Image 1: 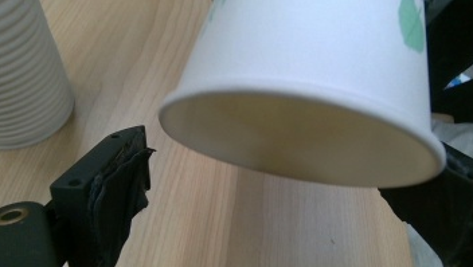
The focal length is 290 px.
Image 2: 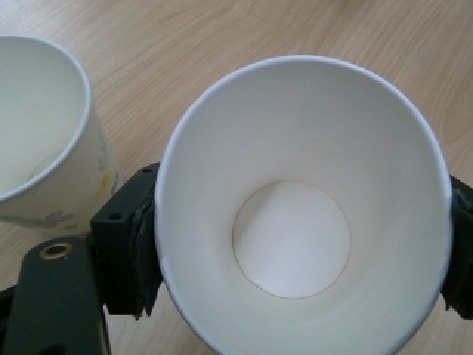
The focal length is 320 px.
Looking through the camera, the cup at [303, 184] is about 13.3 cm away.
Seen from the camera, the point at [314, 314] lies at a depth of 9.3 cm.
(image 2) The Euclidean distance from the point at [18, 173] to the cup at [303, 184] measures 15.6 cm.
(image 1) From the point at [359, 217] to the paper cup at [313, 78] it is 20.1 cm.
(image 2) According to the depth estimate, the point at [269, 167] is 12.4 cm from the camera.
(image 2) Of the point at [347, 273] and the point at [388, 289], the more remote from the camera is the point at [347, 273].
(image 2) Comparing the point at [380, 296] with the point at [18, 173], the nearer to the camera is the point at [380, 296].
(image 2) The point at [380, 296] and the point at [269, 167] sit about 6.0 cm from each other.
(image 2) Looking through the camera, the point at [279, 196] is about 13.4 cm away.
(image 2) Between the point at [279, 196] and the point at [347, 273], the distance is 4.1 cm.
